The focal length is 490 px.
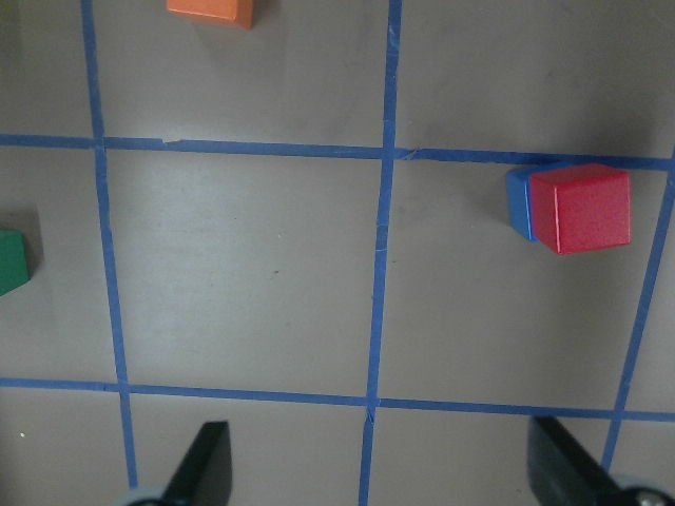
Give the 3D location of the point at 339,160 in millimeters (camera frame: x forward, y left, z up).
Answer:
(412, 1, 78)

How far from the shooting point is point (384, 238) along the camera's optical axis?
43.0cm

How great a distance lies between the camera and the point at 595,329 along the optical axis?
0.446 m

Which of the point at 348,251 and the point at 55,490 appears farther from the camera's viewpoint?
the point at 55,490

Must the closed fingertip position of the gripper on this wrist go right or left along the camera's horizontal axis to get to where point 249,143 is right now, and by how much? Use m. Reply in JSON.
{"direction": "left", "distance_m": 0.087}

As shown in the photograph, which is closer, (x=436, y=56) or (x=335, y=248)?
(x=436, y=56)

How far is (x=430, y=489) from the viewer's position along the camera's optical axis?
0.505 metres

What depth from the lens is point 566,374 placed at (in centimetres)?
46.1

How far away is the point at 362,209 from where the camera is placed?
1.387ft

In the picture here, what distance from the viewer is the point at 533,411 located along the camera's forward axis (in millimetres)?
473

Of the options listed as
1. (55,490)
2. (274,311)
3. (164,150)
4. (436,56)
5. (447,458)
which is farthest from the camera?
(55,490)

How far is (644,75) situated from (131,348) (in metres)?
0.505

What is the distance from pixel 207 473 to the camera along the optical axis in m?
0.122

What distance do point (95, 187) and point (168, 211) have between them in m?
0.066

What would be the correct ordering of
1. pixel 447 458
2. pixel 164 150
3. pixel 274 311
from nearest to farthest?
pixel 164 150, pixel 274 311, pixel 447 458

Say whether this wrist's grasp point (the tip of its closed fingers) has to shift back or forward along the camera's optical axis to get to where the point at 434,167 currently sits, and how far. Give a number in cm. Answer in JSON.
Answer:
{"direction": "forward", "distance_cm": 25.0}

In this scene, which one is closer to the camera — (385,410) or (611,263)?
(611,263)

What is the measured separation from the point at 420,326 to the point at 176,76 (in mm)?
300

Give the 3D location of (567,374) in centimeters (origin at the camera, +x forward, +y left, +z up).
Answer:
(46.1, -21.5, -11.5)

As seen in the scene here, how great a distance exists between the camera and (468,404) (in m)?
0.474

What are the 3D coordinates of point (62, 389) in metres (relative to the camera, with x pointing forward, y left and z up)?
(0.488, 0.277, -0.136)

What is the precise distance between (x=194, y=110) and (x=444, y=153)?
210mm

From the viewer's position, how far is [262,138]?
16.11 inches

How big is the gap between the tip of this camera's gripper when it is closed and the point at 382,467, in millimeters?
377

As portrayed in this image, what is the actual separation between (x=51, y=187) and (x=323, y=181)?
0.239 metres

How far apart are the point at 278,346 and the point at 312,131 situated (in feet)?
0.660

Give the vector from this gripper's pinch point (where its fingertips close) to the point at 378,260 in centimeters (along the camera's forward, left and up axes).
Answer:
(27.6, -2.2, 5.1)
